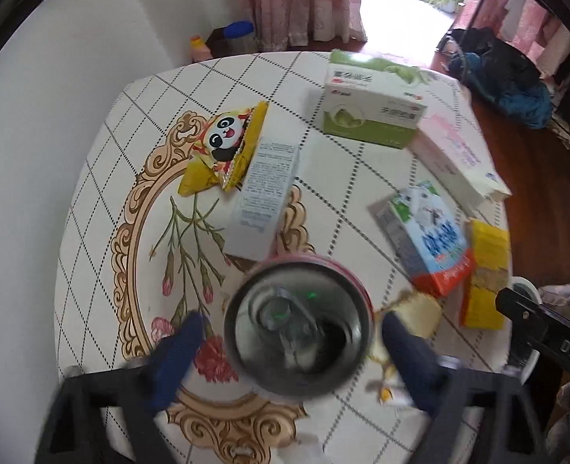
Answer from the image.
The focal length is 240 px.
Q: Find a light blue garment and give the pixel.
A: I can't find the light blue garment in this picture.
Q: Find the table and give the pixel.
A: 91,221
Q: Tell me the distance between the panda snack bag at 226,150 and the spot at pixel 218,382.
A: Just about 18.9 cm.
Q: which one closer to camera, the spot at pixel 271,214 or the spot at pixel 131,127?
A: Pretty sure it's the spot at pixel 271,214.
